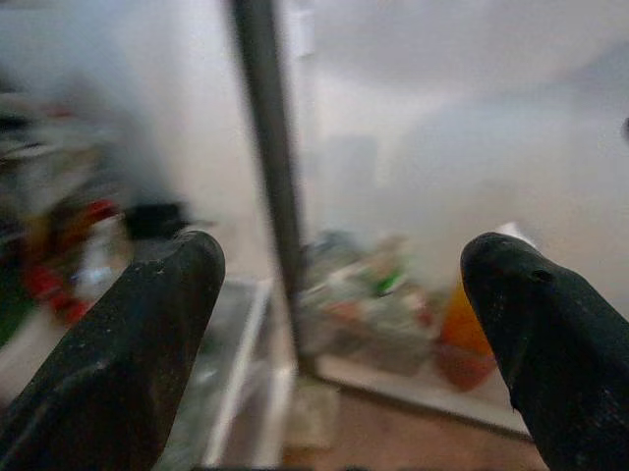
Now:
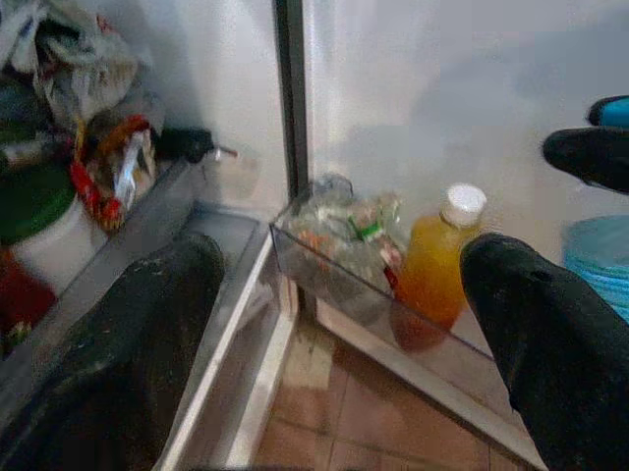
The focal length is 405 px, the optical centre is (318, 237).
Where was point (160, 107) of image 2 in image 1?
[125, 187]
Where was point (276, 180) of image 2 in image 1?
[259, 245]
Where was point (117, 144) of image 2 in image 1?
[80, 235]
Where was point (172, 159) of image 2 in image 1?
[144, 239]
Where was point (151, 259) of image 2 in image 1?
on the gripper
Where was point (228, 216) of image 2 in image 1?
hidden
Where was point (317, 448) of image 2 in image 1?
out of view
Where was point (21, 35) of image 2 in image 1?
out of view
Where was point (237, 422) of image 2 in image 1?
out of view
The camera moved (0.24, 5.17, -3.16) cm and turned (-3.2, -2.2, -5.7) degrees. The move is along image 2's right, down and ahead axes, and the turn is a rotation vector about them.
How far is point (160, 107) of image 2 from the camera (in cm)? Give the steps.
Match in image 1: (125, 187)
Lens distortion: small
Corrected for the turn = (125, 187) rotated by (3.2, 2.2, 5.7) degrees = (149, 147)
Shift in y = 147 - 107 = 40 px
Pixels from centre = 147 - 237 = -90 px
Depth = (focal length * move down - pixels from centre * move ahead) / shift = (405 * 5.17 - (-90) * (-3.16)) / 40 = (2093.85 - 284.4) / 40 = 1809.45 / 40 = 45.2 cm
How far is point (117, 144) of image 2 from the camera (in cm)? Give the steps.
Match in image 1: (80, 235)
Lens distortion: small
Corrected for the turn = (80, 235) rotated by (3.2, 2.2, 5.7) degrees = (102, 190)
Shift in y = 190 - 144 = 46 px
Pixels from centre = 190 - 237 = -47 px
Depth = (focal length * move down - pixels from centre * move ahead) / shift = (405 * 5.17 - (-47) * (-3.16)) / 46 = (2093.85 - 148.52) / 46 = 1945.33 / 46 = 42.3 cm
